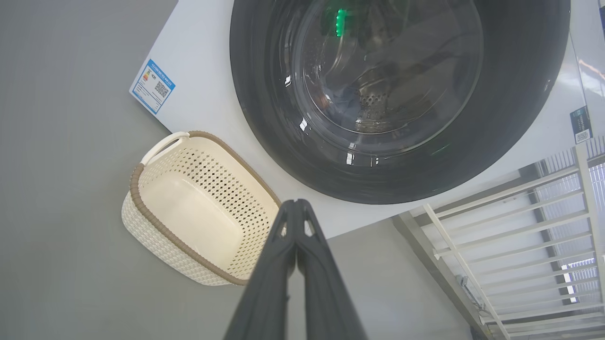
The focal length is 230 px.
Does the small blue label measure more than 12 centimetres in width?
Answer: no
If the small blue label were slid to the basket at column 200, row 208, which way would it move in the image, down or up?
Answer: down
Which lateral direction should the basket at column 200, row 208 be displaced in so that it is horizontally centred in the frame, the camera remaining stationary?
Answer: right
